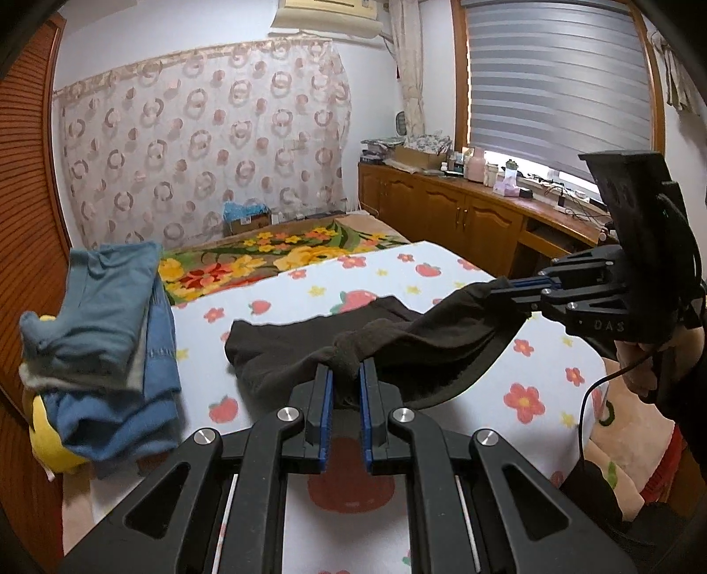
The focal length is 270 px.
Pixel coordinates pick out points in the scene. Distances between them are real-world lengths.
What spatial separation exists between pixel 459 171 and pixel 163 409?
192.9cm

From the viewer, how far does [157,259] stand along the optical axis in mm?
275

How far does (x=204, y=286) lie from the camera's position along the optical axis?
0.885m

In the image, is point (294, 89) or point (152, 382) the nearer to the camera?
point (152, 382)

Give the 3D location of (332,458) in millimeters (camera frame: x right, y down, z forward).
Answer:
(-12, 136, 204)

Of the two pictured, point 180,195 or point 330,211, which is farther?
point 330,211

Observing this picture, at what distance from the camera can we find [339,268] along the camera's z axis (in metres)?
0.472

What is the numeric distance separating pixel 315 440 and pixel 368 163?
7.305ft

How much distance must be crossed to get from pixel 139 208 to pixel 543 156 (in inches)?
102.25

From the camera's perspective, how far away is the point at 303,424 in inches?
2.96

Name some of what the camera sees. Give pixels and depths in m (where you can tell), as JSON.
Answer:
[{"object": "dark brown pants", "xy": [309, 348]}, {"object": "white strawberry-and-flower blanket", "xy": [442, 274], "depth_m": 0.458}, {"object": "yellow plush", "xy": [48, 436]}, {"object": "wooden cabinet", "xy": [464, 212], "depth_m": 1.378}]

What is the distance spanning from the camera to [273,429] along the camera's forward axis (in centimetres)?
6.9

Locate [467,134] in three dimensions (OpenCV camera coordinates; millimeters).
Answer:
(859, -1166, 1547)

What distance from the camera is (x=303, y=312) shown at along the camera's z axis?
372 mm

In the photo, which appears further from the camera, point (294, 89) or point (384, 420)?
point (294, 89)

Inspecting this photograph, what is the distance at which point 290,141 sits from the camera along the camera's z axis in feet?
5.584

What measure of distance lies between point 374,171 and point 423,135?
483mm

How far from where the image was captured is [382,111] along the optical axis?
1.890 metres
